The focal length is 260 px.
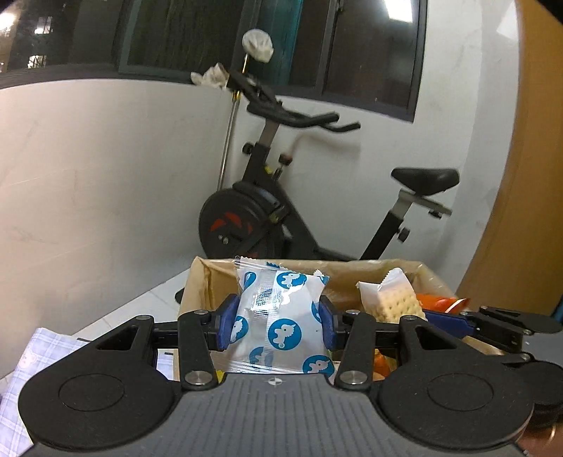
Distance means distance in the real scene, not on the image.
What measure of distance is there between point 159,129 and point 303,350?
45.35 inches

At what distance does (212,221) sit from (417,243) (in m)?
1.050

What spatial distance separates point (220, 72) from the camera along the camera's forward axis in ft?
3.941

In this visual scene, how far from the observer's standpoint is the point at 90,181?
776mm

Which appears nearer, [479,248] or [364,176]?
[479,248]

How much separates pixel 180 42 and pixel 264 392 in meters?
1.574

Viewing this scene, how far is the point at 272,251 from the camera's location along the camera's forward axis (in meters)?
1.236

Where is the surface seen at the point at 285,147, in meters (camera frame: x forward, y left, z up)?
(1.417, -0.035, 0.505)

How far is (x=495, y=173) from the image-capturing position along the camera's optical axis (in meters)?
0.652

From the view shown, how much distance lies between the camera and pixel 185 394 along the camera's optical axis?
0.052m

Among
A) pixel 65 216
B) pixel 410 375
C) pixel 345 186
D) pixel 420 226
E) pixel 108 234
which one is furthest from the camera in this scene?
pixel 345 186

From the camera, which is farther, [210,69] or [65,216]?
[210,69]

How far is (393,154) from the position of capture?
108.0 cm

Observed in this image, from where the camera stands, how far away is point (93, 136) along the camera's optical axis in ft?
2.394

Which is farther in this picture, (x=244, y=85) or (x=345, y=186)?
(x=345, y=186)

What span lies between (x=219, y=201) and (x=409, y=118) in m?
1.044

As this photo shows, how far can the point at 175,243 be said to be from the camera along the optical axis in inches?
50.60

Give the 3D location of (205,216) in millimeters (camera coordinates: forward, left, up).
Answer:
(1361, 398, 107)

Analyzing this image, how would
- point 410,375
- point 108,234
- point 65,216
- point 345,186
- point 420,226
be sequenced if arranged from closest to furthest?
point 410,375, point 65,216, point 108,234, point 420,226, point 345,186

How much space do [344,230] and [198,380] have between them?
4.308 feet

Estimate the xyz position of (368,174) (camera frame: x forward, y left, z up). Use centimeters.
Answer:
(117.7, -43.2, 29.8)

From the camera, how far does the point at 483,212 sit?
715 millimetres

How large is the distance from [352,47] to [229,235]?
1277 mm
